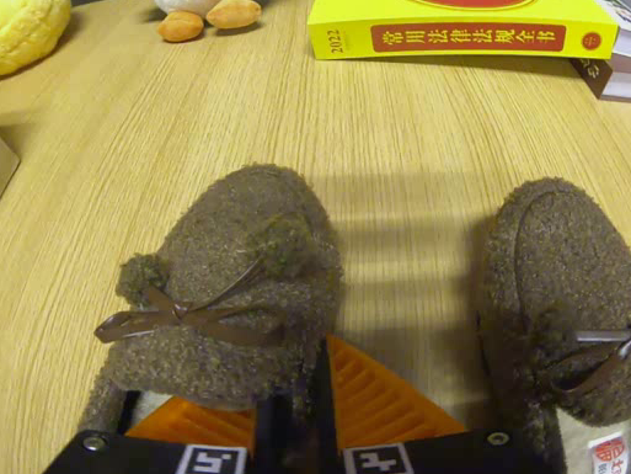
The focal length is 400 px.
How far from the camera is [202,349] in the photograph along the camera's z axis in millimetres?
108

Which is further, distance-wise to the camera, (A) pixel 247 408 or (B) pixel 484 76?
(B) pixel 484 76

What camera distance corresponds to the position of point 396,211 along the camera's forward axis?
0.220 m

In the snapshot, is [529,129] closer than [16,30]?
Yes

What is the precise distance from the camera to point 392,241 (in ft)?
0.692

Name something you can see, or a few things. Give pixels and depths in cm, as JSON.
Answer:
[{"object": "thick yellow book", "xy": [459, 12], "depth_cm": 24.5}, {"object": "wooden table", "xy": [385, 126], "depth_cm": 25.6}, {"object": "yellow bread-shaped toy", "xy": [10, 28], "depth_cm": 28.8}]

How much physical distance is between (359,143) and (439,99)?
0.256 ft

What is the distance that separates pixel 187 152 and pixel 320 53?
144mm

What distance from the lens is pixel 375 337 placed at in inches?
7.27

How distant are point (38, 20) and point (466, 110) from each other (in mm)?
457

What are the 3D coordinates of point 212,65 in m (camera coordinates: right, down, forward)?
(-0.091, -0.170, 0.316)

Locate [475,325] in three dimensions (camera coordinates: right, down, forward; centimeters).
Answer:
(7.6, 5.1, 18.0)

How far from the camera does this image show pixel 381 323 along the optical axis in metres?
0.188

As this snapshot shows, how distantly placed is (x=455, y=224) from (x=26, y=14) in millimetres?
482

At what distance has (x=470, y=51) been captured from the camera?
0.268 metres

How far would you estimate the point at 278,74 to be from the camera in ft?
0.979

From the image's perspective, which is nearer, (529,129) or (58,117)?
(529,129)

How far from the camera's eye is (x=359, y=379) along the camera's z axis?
0.390 feet
